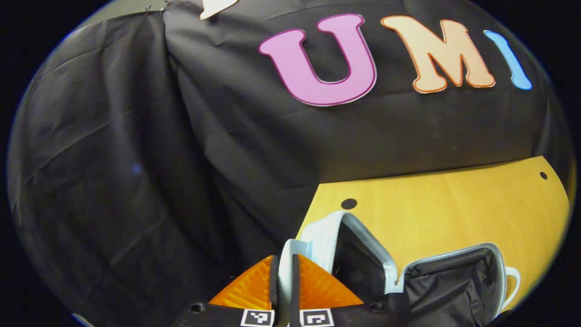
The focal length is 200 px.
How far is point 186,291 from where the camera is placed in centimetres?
47.6

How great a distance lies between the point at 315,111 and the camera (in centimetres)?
57.4

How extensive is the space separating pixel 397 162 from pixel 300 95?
0.400 metres

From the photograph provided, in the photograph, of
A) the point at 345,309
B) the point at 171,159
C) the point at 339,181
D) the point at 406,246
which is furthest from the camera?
the point at 339,181

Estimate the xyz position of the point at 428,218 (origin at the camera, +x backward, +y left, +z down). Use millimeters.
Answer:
(-402, -379, 161)

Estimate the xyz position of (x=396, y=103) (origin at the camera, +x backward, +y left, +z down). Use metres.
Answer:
(-0.472, -0.305, -0.202)

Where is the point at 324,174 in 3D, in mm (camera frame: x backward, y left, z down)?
(-698, -124, 45)

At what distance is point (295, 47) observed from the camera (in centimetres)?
46.9

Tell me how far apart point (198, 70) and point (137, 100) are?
25.8cm

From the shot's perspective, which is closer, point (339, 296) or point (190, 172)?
point (339, 296)

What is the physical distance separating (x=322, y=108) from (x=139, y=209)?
2.243 ft

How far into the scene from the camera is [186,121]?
0.651 meters

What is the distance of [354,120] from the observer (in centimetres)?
54.7

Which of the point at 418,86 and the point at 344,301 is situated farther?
the point at 418,86

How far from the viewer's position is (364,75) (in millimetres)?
458

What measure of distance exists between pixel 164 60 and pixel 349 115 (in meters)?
0.734

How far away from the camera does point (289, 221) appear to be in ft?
2.781

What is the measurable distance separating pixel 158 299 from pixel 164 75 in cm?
93.3

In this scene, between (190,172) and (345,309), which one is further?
(190,172)

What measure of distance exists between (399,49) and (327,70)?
0.759 ft

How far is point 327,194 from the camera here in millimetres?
678

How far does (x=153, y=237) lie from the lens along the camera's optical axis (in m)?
0.466

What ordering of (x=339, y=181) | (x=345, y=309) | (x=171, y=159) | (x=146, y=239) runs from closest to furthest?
1. (x=345, y=309)
2. (x=146, y=239)
3. (x=171, y=159)
4. (x=339, y=181)
